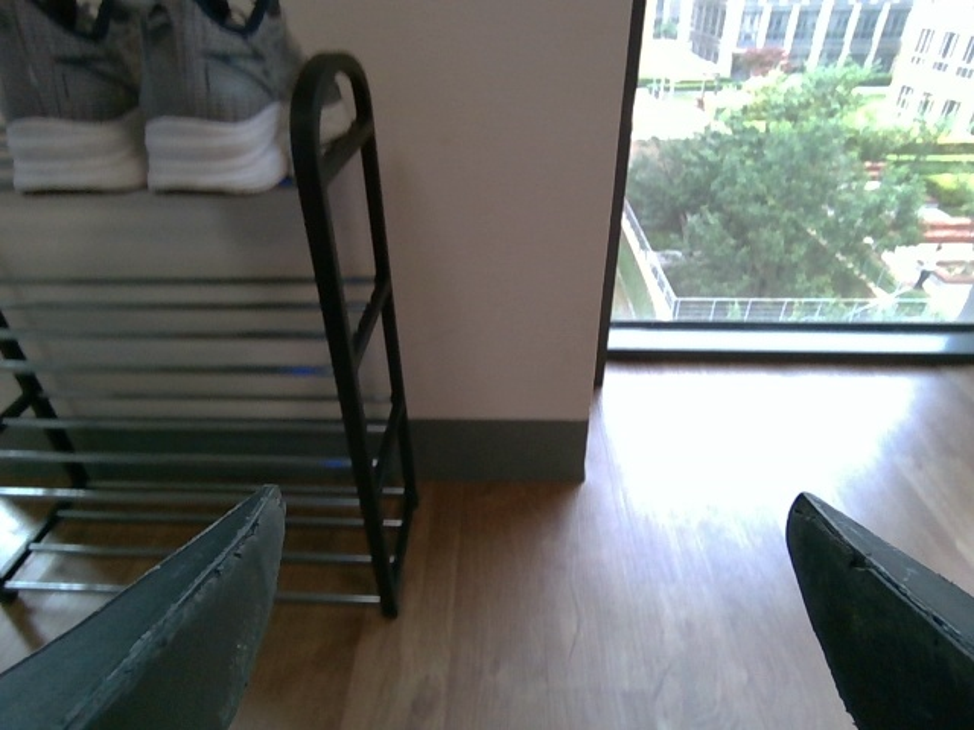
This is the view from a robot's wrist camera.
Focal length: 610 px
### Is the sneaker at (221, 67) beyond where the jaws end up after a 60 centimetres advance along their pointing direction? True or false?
false

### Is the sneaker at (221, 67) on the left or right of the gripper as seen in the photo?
Left.

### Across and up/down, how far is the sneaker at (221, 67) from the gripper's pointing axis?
Left: 17.3 centimetres, up: 4.7 centimetres.

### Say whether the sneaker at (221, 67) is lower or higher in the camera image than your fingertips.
Higher.

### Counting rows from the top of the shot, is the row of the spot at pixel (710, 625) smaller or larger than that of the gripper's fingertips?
Larger.

